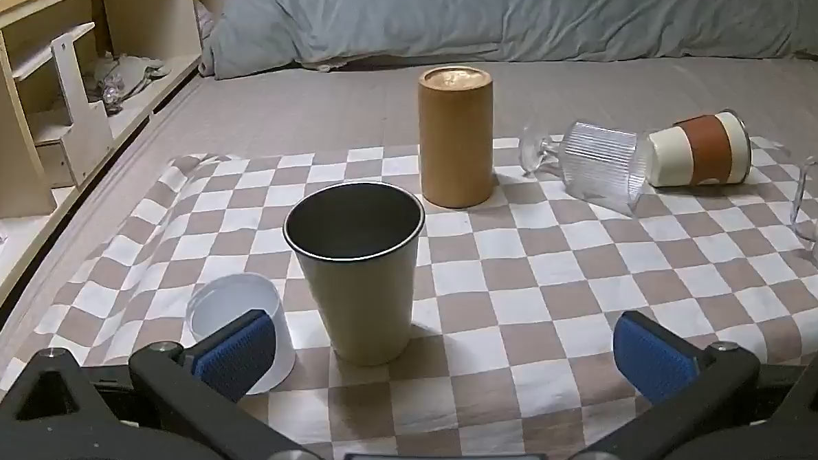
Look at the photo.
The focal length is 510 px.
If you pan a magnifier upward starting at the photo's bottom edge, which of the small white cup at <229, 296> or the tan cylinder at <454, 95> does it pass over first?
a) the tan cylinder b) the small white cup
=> b
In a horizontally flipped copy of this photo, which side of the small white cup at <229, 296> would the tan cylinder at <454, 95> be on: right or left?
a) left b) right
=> a
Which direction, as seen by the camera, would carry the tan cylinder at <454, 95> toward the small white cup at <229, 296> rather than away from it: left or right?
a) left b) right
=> a
